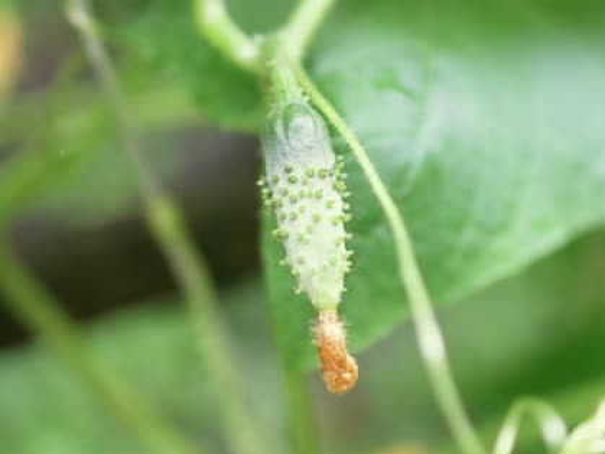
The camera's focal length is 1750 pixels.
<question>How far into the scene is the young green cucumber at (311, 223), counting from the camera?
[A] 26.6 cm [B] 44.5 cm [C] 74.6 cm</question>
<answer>A</answer>
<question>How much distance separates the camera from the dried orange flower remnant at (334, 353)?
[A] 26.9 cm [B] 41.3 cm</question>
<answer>A</answer>
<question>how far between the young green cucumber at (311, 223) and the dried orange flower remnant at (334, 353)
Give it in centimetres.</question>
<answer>2.0 cm</answer>
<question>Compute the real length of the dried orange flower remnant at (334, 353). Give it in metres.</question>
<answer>0.013 m</answer>
